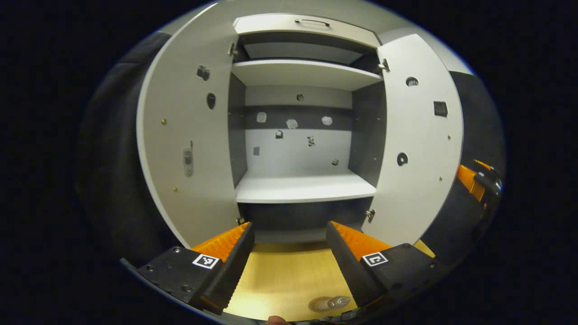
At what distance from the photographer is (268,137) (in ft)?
2.09

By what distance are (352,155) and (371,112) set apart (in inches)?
9.81

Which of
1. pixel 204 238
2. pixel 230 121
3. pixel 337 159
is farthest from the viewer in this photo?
pixel 337 159

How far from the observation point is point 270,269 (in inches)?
14.43

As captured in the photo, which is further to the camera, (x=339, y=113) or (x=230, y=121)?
(x=339, y=113)

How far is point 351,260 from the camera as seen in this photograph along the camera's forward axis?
0.228 ft

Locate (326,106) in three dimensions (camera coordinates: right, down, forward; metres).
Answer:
(0.176, -0.308, 0.600)

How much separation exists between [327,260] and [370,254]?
18.89 inches

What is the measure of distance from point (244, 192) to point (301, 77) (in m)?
0.50

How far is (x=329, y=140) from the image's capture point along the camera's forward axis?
2.127 feet

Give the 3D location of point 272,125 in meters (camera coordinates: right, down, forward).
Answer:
(-0.072, -0.202, 0.622)

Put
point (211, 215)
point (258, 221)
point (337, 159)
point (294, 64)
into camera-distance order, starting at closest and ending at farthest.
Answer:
point (211, 215)
point (294, 64)
point (258, 221)
point (337, 159)

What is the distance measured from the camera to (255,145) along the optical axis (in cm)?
64.7

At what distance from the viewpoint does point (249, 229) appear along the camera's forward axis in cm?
12.7

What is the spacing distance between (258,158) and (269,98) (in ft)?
1.06

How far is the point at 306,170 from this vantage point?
2.088 feet

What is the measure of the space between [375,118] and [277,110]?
409mm

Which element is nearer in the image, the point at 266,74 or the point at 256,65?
the point at 256,65

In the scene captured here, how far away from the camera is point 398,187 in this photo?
11.55 inches

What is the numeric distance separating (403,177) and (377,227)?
0.19 meters

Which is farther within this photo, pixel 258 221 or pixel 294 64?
pixel 258 221

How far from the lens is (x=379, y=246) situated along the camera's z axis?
7.8 cm

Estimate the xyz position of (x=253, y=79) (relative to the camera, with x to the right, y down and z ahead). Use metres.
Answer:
(-0.139, -0.382, 0.461)
